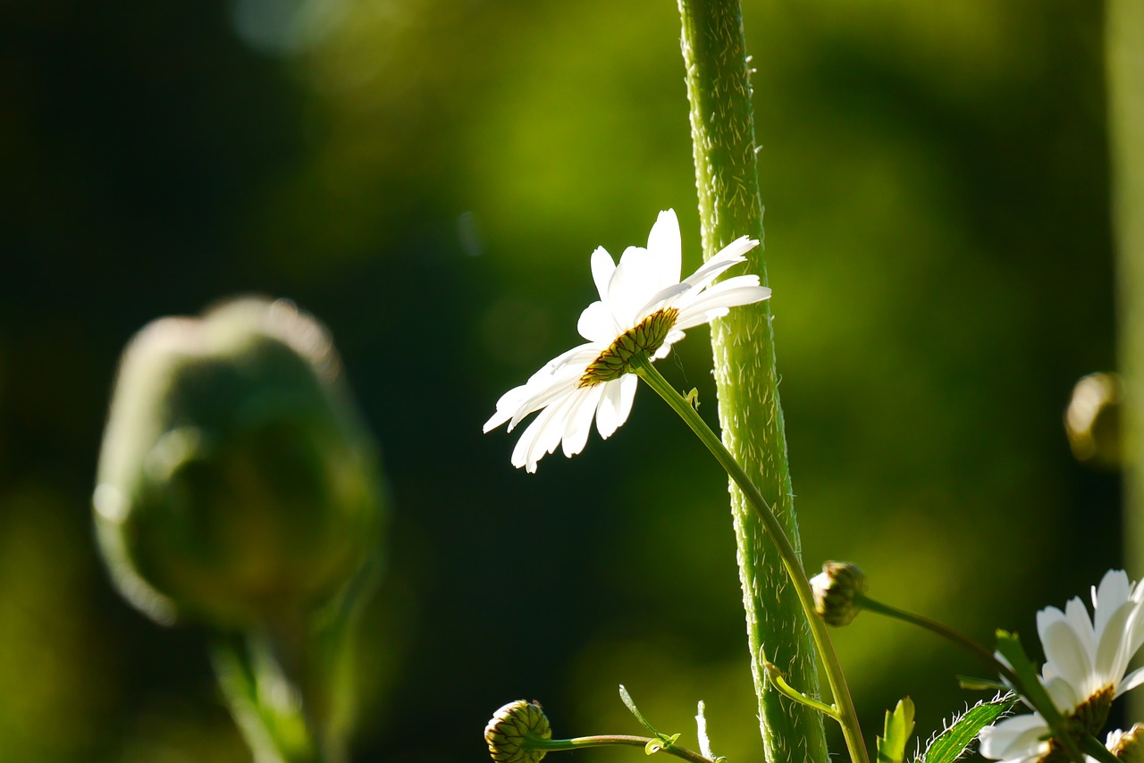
- Next: overall length of the flower disc florets at x=630, y=347. Use cm.
= 1.6
- Hey, how wide's the white petal at x=722, y=300 (cm)?
= 0.4
- What's the distance to the white petal at x=722, y=300 from the camera position (cm)?
= 18.5
- Work out how far the flower disc florets at x=630, y=347 is from the white daisy flower at x=622, y=338. Use cm.
= 0.2
